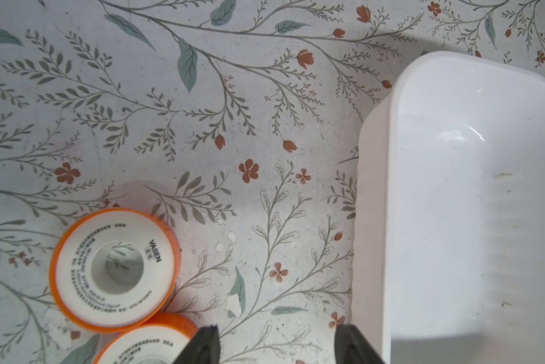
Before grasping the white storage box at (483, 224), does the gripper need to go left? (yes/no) No.
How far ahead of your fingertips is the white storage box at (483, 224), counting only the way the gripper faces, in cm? 13.5
